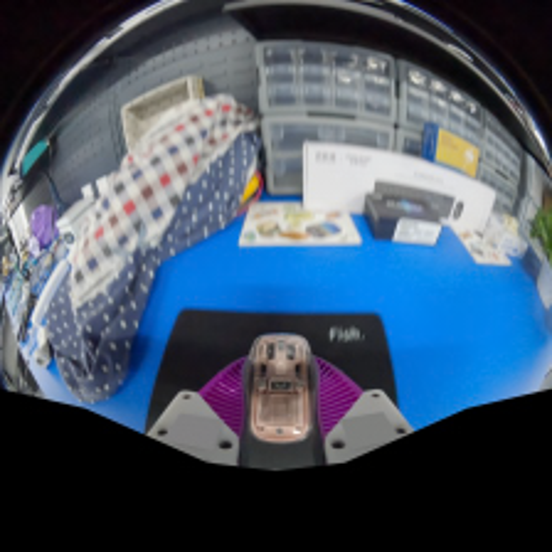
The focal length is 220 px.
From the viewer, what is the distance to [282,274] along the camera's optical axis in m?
0.311

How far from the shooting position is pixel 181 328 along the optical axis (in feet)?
0.815

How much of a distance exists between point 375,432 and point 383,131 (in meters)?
0.493

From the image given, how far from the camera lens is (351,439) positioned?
0.200 feet

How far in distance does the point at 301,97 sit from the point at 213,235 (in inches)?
13.29

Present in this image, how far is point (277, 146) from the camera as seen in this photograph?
397 mm

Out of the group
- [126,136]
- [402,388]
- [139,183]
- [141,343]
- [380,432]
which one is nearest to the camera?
[380,432]

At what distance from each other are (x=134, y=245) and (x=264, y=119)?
13.57 inches

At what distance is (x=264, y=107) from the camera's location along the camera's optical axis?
33.5 cm

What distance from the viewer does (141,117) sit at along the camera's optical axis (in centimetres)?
42.4

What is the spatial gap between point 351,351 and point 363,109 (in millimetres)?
443

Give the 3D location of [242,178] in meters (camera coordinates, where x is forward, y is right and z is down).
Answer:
(0.382, -0.065, -0.185)

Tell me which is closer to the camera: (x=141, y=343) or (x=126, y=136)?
(x=141, y=343)

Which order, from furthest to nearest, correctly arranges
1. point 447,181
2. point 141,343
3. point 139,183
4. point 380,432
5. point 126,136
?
point 126,136, point 447,181, point 139,183, point 141,343, point 380,432

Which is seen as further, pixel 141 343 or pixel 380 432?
pixel 141 343

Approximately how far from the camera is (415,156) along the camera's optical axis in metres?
0.353

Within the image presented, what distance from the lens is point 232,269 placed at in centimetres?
32.6

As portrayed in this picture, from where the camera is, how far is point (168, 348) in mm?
228

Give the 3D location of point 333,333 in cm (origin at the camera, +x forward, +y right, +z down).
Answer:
(23.3, 6.5, 6.7)

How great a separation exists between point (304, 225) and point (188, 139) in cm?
27.0

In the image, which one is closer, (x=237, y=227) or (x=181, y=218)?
(x=181, y=218)

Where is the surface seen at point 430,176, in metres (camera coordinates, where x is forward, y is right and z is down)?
(0.325, 0.320, -0.207)

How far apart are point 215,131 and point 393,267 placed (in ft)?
1.431
